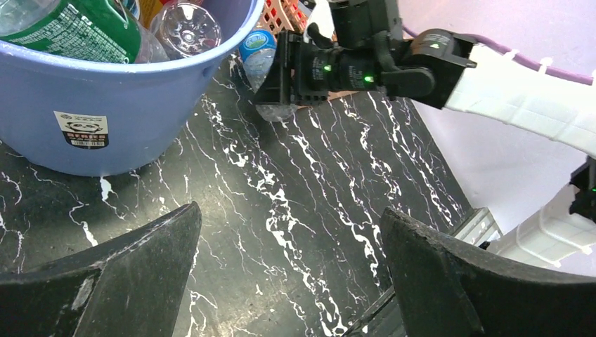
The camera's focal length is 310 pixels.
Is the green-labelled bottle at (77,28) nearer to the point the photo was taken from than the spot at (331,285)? yes
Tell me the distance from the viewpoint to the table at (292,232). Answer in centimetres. 48.9 centimetres
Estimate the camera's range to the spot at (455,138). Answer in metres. 0.787 metres
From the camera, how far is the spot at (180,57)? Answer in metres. 0.251 metres
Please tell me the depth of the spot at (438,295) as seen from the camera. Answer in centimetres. 8.6 centimetres
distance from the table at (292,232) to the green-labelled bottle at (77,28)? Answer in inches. 15.5 inches
